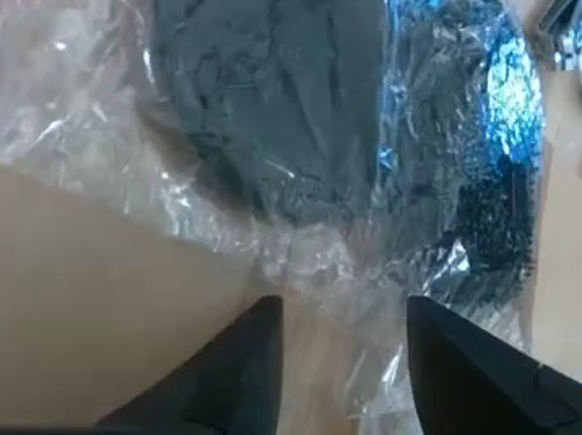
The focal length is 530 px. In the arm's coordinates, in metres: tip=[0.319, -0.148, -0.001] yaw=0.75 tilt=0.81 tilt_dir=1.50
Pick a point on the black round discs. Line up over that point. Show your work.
Black round discs: at (267, 90)
Spot straight below the gripper: (323, 315)
Gap right in the image ≈ -0.020 m
Gap up in the image ≈ 0.045 m
Image right, in the arm's axes = (cos(yaw), sin(yaw)) = (cos(0.75), sin(0.75)) = (0.732, 0.682)
Image up, in the arm's axes = (-sin(yaw), cos(yaw)) = (-0.682, 0.732)
Move = gap right × image right + gap up × image up = -0.020 × (0.732, 0.682) + 0.045 × (-0.682, 0.732) = (-0.045, 0.019) m
Target = tip + move = (0.319, -0.148) + (-0.045, 0.019) = (0.274, -0.129) m
Distance to move = √((-0.045)² + 0.019²) = 0.049 m
Lined up before moving (within 0.02 m)? 0.049 ≥ 0.02, so no
